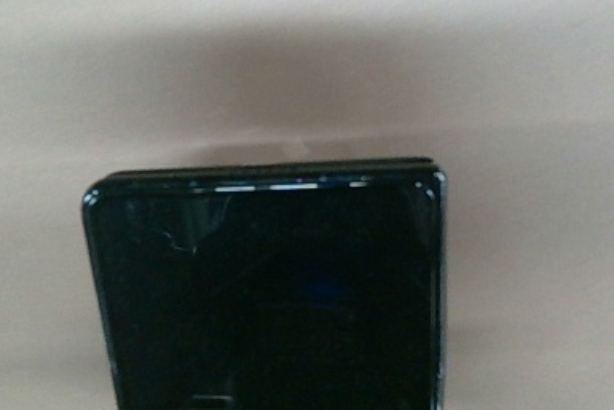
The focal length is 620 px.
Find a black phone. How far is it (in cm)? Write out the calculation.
Position in the image: (271, 294)
Edge pixels: (116, 389), (440, 375)
Apparent span = √((440 - 116)² + (389 - 375)²) = 324 px
Real span ≈ 7.0 cm
Depth = focal length · real span / apparent span = 620 · 7.0 / 324 = 13.4 cm
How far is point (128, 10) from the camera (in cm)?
16.8
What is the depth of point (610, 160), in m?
0.180
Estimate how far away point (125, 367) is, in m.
0.132
